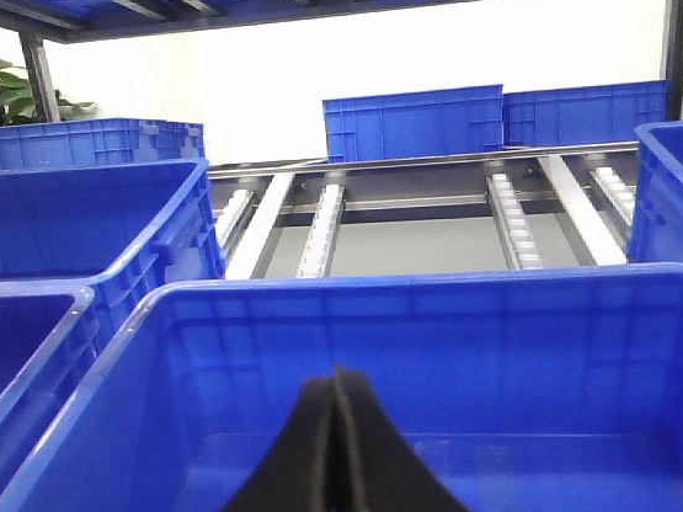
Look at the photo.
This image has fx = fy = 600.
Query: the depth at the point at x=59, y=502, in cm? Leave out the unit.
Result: 33.7
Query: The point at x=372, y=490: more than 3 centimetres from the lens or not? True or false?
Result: true
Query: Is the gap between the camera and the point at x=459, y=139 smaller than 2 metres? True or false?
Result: true
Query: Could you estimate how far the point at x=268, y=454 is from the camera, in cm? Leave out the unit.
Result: 8.6
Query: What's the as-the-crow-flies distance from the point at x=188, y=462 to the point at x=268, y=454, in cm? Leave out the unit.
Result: 46.6
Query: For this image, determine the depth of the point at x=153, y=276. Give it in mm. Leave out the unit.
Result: 584
